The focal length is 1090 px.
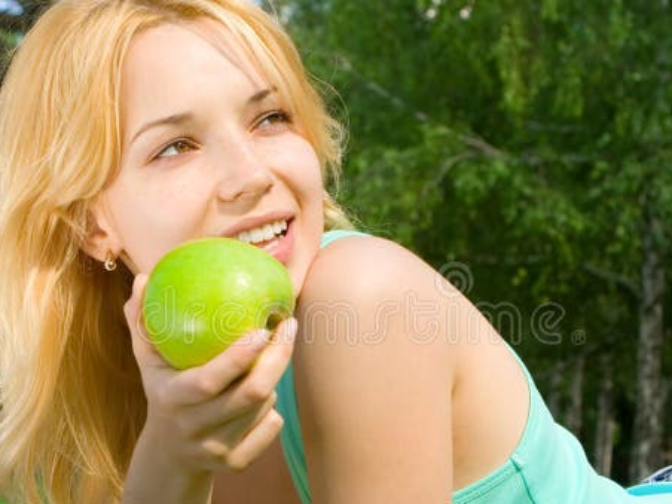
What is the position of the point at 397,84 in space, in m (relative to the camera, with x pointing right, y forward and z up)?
(1.08, 19.02, 2.92)

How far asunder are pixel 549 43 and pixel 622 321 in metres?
9.58

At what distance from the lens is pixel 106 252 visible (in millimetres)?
2459

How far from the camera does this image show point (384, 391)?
1.87 meters

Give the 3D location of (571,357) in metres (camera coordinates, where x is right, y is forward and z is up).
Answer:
(5.42, 24.76, -2.42)

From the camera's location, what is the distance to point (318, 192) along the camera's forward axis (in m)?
2.34

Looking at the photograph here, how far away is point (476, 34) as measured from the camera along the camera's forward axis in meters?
16.9

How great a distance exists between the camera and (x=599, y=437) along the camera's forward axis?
27890 mm

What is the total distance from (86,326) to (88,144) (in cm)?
50

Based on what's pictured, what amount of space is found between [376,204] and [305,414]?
13947mm

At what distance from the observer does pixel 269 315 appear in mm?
1909

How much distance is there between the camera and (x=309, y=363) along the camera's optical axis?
6.32ft

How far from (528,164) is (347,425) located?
15.7 m

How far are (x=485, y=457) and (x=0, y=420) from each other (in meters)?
1.24

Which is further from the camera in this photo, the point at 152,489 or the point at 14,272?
the point at 14,272

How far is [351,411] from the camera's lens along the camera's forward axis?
1877 mm

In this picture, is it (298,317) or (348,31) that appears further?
(348,31)

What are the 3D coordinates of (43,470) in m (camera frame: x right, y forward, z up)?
(-0.73, 2.70, -0.54)

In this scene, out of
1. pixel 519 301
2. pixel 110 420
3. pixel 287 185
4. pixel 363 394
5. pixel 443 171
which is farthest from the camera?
pixel 519 301

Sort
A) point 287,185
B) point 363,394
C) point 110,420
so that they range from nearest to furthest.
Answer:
1. point 363,394
2. point 287,185
3. point 110,420

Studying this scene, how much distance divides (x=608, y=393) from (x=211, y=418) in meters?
27.6

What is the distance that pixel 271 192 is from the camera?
222 cm

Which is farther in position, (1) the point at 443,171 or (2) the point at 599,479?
(1) the point at 443,171
